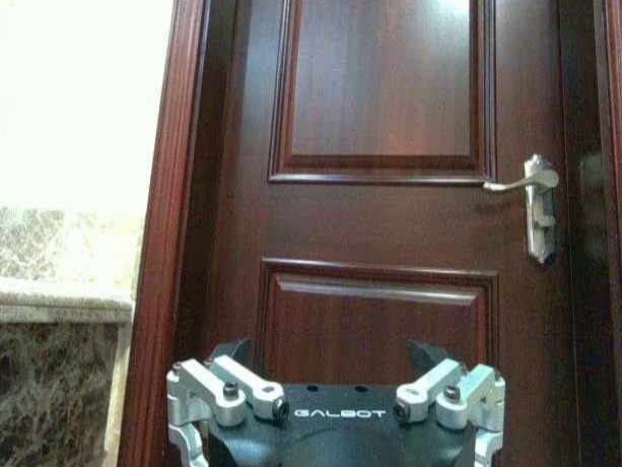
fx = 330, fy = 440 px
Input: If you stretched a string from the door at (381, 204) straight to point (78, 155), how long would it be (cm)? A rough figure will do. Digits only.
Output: 63
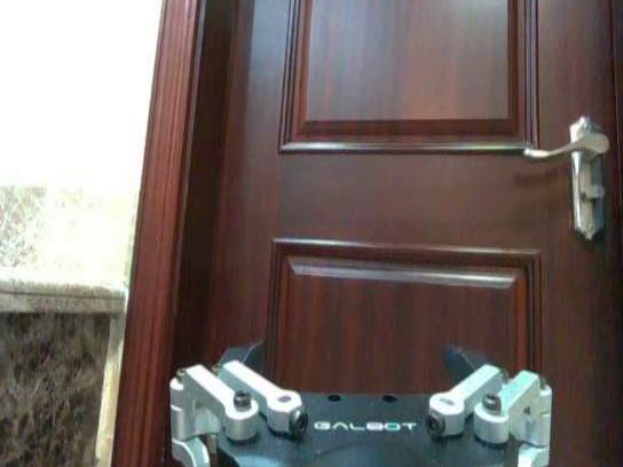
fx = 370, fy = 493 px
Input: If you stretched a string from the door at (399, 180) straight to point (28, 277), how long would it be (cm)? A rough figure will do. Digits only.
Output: 53
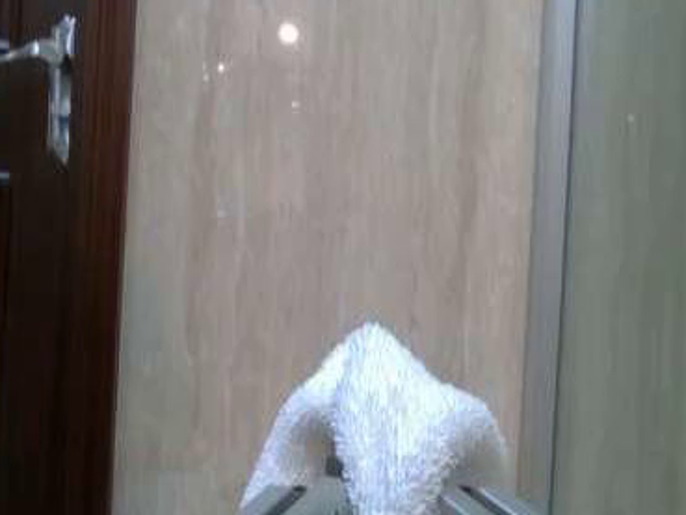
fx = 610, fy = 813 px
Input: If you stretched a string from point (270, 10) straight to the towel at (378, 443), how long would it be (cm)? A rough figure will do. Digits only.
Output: 65
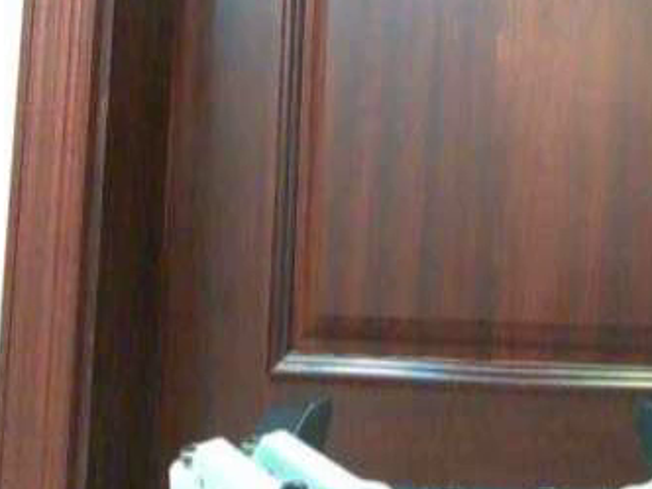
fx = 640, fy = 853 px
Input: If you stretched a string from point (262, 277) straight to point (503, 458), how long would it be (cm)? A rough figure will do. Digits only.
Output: 27
